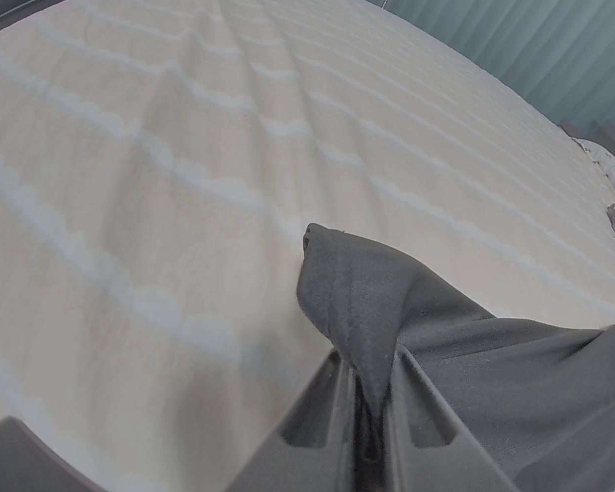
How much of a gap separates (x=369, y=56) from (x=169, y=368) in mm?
460

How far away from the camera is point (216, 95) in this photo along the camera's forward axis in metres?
0.184

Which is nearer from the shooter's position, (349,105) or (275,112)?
(275,112)

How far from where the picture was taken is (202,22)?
0.810ft

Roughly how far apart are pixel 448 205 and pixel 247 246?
174 millimetres

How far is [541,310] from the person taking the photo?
0.172 metres

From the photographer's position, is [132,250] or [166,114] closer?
[132,250]

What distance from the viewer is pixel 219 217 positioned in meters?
0.138

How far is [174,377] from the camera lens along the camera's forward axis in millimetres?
98

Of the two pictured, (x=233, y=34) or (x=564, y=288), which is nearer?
(x=564, y=288)

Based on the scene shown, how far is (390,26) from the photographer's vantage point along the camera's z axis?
0.576 m

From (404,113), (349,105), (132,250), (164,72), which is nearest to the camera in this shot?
(132,250)

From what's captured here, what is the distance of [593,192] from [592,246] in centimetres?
42.9

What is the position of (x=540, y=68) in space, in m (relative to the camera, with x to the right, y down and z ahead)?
(1.244, -0.974, 0.830)

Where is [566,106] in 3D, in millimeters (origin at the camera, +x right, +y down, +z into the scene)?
(1522, -826, 897)

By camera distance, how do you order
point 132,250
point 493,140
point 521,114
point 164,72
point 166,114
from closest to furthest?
point 132,250 → point 166,114 → point 164,72 → point 493,140 → point 521,114

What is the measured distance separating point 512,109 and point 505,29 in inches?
32.75

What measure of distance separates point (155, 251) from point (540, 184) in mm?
505

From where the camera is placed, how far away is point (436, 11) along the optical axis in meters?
0.877

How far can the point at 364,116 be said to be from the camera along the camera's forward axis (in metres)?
0.236

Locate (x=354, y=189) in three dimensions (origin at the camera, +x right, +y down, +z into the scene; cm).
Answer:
(3.3, -4.1, 17.9)

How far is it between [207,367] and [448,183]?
0.241m

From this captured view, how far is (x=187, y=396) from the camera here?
9.7 centimetres
